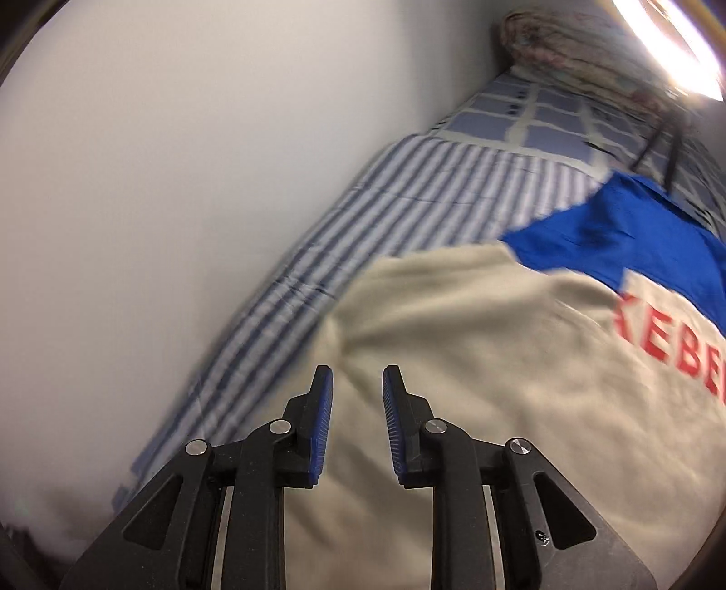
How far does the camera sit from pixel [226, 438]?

19.8 cm

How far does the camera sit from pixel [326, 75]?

21.0 cm

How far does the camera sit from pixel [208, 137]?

16.4 cm

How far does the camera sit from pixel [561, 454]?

11.5 cm

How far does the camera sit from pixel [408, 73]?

28.7 cm

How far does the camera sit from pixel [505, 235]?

23.2 cm

